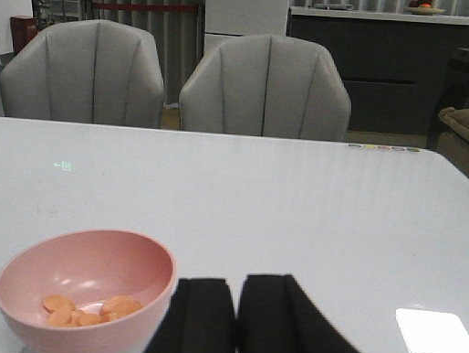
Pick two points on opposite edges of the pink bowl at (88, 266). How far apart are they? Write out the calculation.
True size ≈ 12.5 cm
Edge pixels: (6, 321), (174, 265)
Size in the image = √((174 - 6)² + (321 - 265)²) = 177 px
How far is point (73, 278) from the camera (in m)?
0.395
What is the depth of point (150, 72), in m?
1.292
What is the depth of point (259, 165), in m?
0.765
